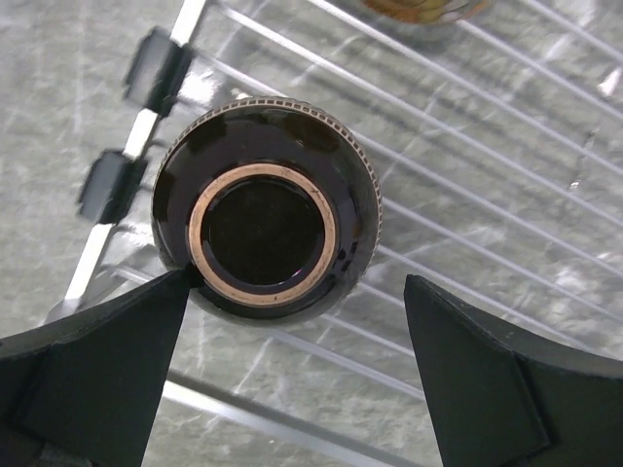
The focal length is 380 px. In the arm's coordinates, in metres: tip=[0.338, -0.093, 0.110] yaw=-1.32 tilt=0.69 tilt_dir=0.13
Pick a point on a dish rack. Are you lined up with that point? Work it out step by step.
Dish rack: pixel (485, 117)
Going straight down, the gripper lands at: (295, 281)
Gap right in the picture ≈ 0.122 m
Gap up in the picture ≈ 0.074 m
Picture right, in the arm's axes = (cos(yaw), sin(yaw)) = (cos(-1.32), sin(-1.32)) = (0.248, -0.969)
Picture up, in the arm's axes = (-sin(yaw), cos(yaw)) = (0.969, 0.248)
Move = gap right · picture right + gap up · picture up = 0.122 · (0.248, -0.969) + 0.074 · (0.969, 0.248) = (0.102, -0.100) m
Goal = tip + move = (0.338, -0.093) + (0.102, -0.100) = (0.440, -0.193) m
Length of the move = √(0.102² + (-0.100)²) = 0.143 m
Lined up (within 0.02 m)? 0.143 ≥ 0.02, so no
